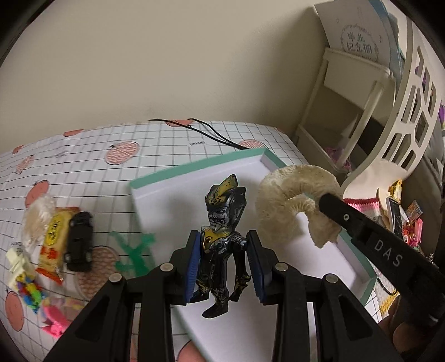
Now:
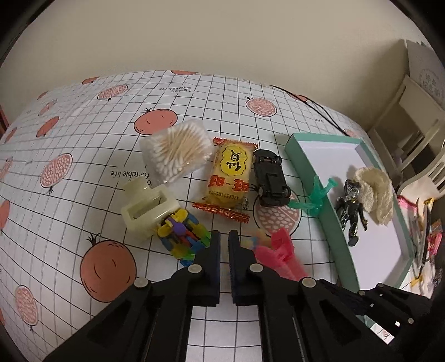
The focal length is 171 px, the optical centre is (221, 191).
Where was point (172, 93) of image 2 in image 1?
[54, 160]
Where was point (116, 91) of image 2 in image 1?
[26, 162]
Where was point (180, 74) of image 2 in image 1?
[69, 136]
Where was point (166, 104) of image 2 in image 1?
[47, 174]
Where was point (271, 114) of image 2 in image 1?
[127, 158]
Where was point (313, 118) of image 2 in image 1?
[188, 143]
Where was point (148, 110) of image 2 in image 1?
[35, 183]
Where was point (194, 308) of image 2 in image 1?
out of view
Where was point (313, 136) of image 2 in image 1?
[150, 174]
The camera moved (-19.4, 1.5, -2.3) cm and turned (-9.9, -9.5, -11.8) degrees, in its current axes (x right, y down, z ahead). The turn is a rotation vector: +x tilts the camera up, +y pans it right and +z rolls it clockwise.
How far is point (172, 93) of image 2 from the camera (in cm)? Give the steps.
In image 1: (54, 160)
Lens distortion: too large to triangulate
Depth by eye ~ 28.2 cm
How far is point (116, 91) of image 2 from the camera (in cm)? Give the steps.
In image 1: (26, 162)
Lens distortion: too large to triangulate
Depth by eye ~ 27.6 cm
